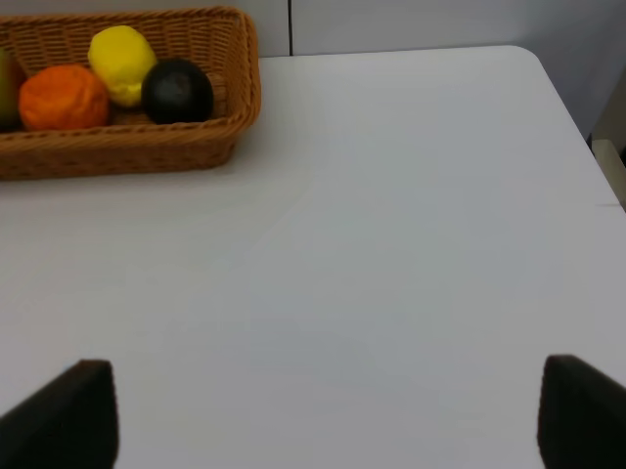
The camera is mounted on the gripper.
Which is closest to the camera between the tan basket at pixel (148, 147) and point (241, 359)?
point (241, 359)
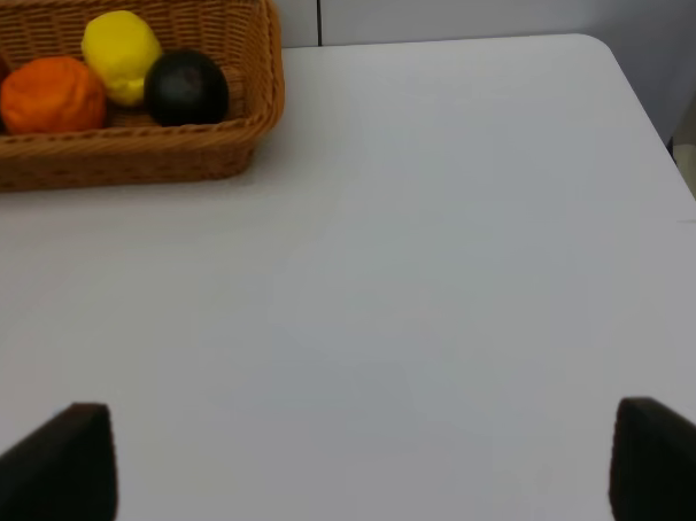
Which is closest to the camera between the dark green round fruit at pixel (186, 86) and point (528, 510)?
point (528, 510)
